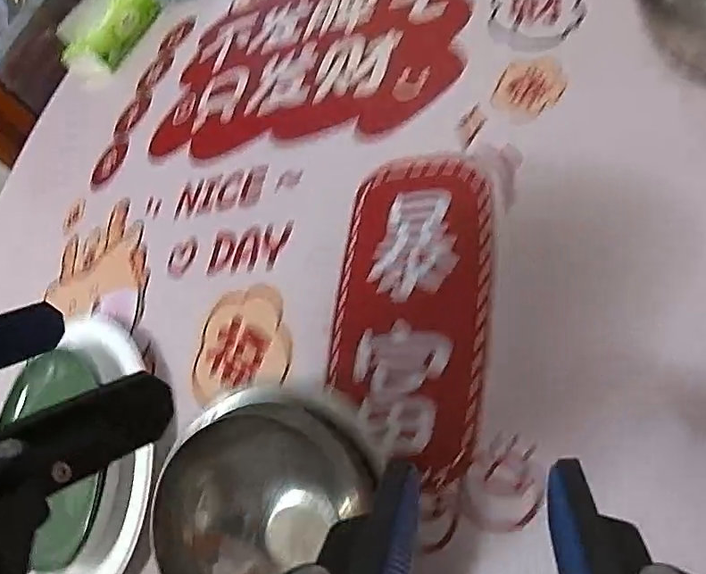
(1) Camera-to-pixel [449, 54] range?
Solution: 15.9 inches
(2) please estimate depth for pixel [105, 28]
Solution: 25.7 inches
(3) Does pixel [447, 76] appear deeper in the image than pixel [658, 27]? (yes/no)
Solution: Yes
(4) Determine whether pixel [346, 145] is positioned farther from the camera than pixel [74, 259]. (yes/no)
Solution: No
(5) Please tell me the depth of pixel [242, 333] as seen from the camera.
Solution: 14.3 inches
